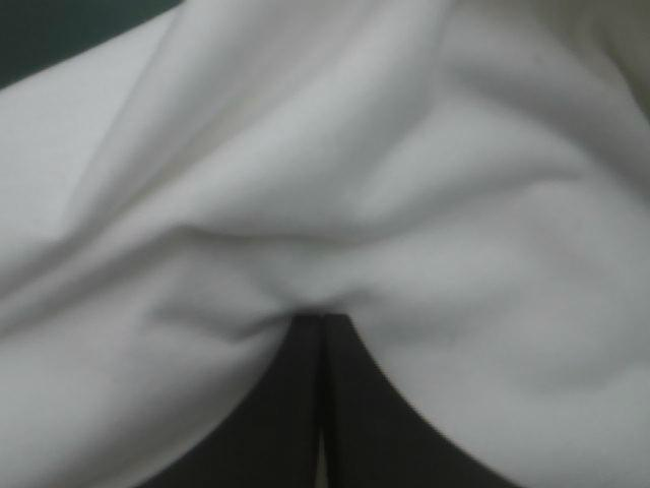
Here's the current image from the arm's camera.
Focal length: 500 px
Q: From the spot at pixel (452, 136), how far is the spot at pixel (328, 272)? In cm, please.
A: 4.3 centimeters.
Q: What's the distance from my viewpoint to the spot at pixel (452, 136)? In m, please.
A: 0.118 meters.
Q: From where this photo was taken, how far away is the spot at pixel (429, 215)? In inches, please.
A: 4.7 inches.
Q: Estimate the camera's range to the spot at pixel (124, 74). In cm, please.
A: 10.6 centimeters.
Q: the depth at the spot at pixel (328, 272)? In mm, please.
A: 117 millimeters.
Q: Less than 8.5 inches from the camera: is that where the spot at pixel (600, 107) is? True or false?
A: True.
